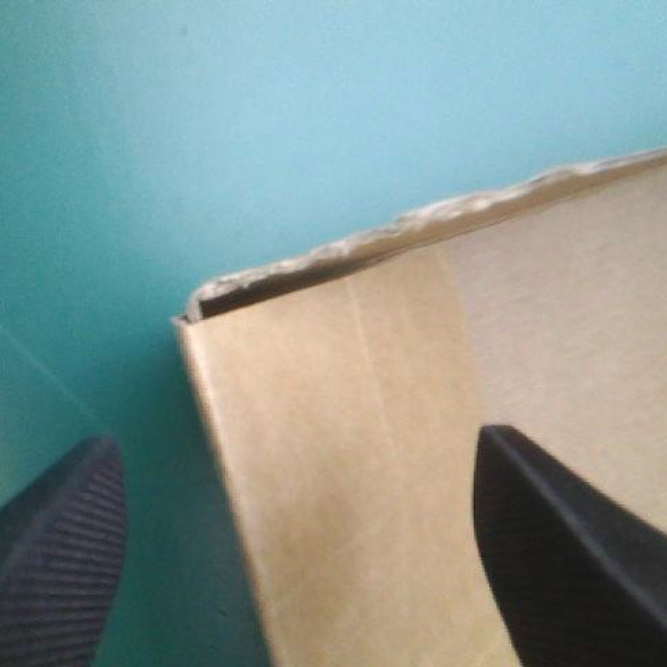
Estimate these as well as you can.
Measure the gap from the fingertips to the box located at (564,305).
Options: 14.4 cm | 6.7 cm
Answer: 14.4 cm
